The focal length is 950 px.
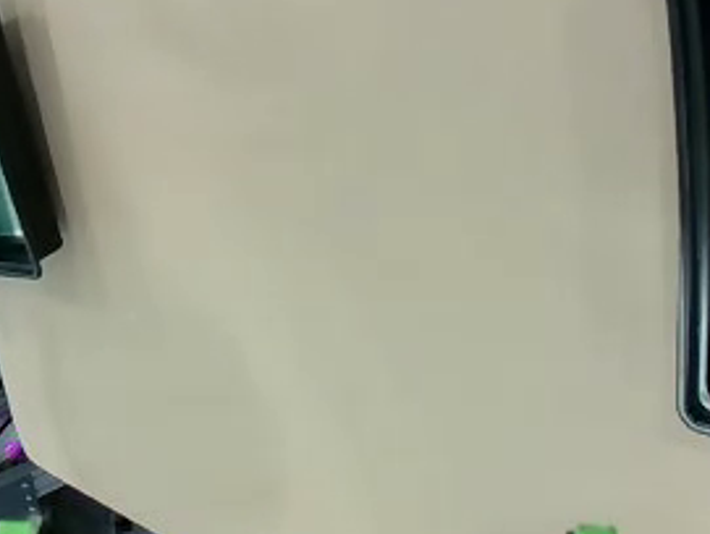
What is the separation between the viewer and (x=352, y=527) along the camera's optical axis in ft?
1.514

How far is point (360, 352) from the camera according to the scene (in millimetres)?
417

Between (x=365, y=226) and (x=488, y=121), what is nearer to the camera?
(x=488, y=121)

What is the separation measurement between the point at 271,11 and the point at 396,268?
12.1 centimetres

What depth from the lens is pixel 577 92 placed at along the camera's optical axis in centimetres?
30.3

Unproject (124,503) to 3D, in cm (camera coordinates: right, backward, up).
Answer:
(-16.3, -64.4, -16.9)

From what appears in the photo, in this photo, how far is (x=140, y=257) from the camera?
521 mm

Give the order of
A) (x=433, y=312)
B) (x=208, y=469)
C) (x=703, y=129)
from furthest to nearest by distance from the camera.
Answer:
(x=208, y=469), (x=433, y=312), (x=703, y=129)

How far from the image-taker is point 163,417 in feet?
1.844

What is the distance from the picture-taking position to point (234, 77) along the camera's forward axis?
0.420 metres

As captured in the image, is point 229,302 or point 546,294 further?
point 229,302

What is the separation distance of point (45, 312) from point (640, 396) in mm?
448

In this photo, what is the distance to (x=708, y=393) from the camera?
270mm

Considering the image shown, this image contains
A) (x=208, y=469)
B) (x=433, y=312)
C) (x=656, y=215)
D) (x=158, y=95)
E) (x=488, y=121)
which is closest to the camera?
(x=656, y=215)

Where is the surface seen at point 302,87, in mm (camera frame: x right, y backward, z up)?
(-22, -393, 76)

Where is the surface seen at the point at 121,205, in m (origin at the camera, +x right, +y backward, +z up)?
(-0.131, -0.520, 0.035)

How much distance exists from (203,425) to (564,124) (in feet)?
1.001

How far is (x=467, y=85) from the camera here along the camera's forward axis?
1.097 ft

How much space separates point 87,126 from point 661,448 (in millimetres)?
359

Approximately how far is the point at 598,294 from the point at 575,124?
0.060m

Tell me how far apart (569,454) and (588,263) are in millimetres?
79

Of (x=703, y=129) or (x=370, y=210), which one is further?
(x=370, y=210)

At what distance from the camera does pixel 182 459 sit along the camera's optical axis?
1.842 feet
